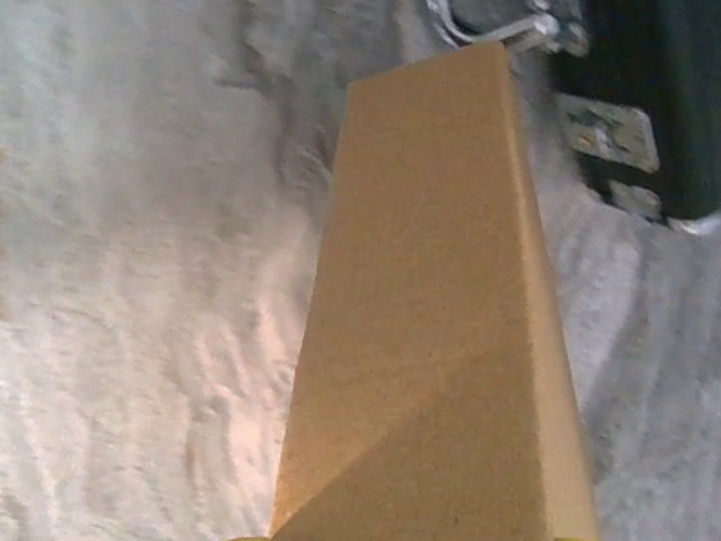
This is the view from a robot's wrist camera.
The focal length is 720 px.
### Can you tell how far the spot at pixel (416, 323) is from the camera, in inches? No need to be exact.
4 inches, roughly.

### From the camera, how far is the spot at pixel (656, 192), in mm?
It's 267 millimetres away.

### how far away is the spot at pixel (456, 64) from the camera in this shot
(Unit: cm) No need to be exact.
17 centimetres.

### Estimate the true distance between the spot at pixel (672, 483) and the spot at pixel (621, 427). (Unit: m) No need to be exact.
Around 0.11 metres.

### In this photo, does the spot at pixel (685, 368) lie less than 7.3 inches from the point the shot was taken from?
nope

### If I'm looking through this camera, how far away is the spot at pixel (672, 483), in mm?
It's roughly 492 millimetres from the lens.

